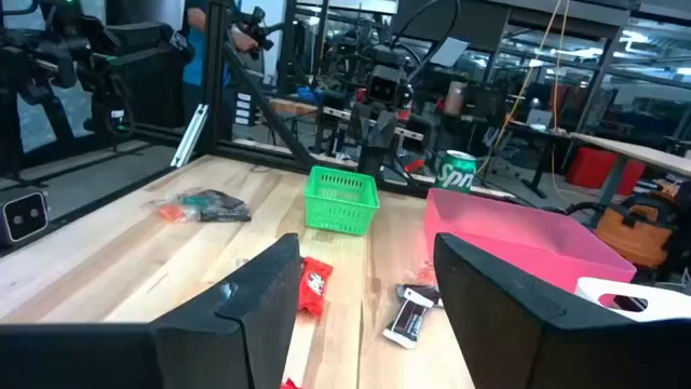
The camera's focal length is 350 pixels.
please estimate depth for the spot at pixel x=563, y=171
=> 420.8 cm
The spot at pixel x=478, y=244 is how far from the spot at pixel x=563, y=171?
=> 452.3 cm
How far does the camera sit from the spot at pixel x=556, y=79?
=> 393.8 cm
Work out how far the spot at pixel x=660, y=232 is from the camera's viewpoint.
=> 238.9 cm
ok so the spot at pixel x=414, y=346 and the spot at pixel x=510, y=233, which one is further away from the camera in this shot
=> the spot at pixel x=510, y=233
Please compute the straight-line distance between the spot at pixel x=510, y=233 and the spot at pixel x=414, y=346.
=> 37.3 cm
